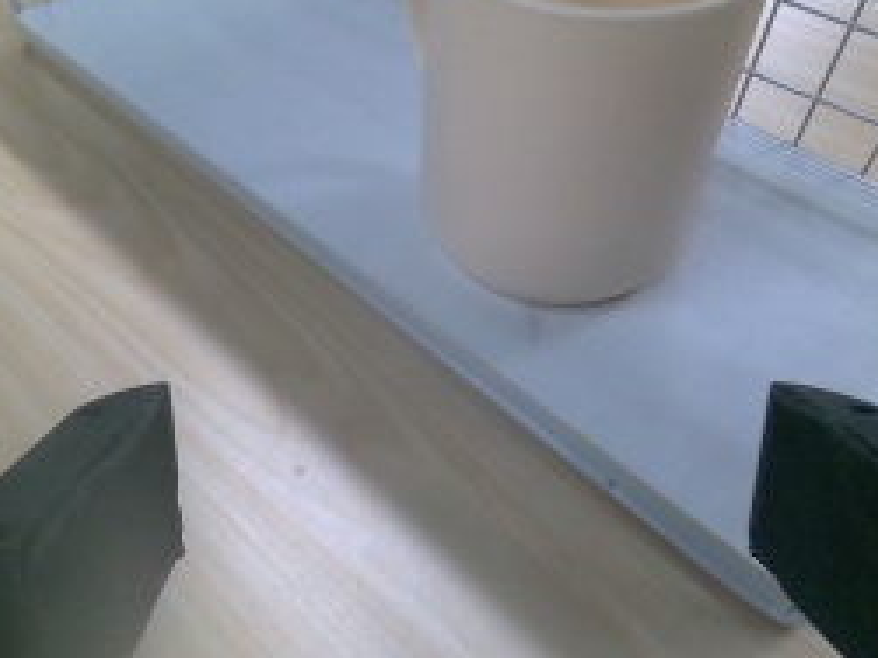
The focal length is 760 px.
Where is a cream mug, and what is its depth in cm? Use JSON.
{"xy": [582, 50], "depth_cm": 16.0}
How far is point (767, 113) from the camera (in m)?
0.292
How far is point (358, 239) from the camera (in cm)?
24.8
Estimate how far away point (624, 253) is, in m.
0.209
